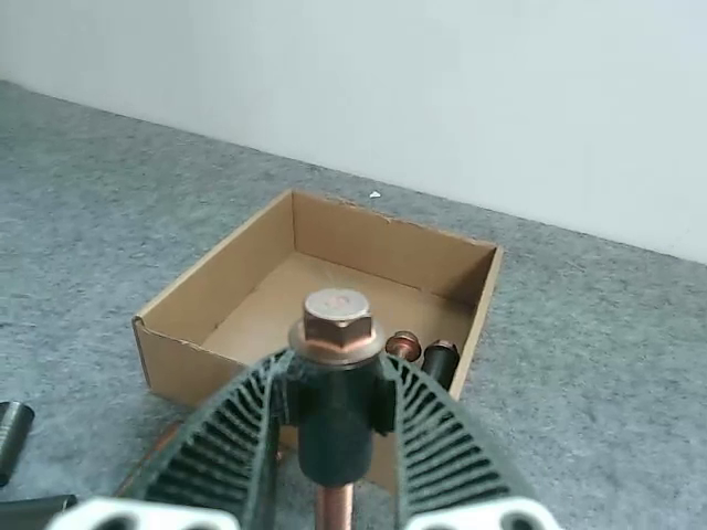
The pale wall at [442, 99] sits 43.0 cm from the camera.
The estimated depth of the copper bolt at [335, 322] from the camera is 9.9 cm.
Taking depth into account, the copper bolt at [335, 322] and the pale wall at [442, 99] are 37.3 cm apart.
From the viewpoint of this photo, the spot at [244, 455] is 8.7 cm away.
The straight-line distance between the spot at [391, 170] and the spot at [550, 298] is 20.0 cm.
